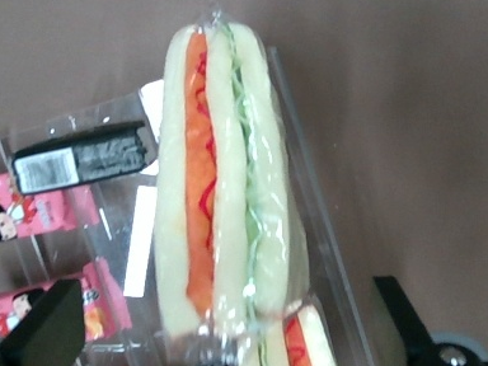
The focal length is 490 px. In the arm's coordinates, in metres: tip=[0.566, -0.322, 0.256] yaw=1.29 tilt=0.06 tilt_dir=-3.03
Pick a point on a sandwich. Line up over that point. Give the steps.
Sandwich: at (224, 202)
Going straight down, the gripper lands at: (244, 221)
Offset right in the image ≈ -0.009 m
Offset up in the image ≈ 0.009 m
Image right, in the arm's axes = (cos(yaw), sin(yaw)) = (cos(1.29), sin(1.29)) = (0.277, 0.961)
Image up, in the arm's axes = (-sin(yaw), cos(yaw)) = (-0.961, 0.277)
Move = offset right × image right + offset up × image up = -0.009 × (0.277, 0.961) + 0.009 × (-0.961, 0.277) = (-0.011, -0.006) m
Goal = tip + move = (0.566, -0.322) + (-0.011, -0.006) = (0.555, -0.328) m
Length of the move = √((-0.011)² + (-0.006)²) = 0.013 m
Already lined up (within 0.02 m)? 0.013 < 0.02, so yes
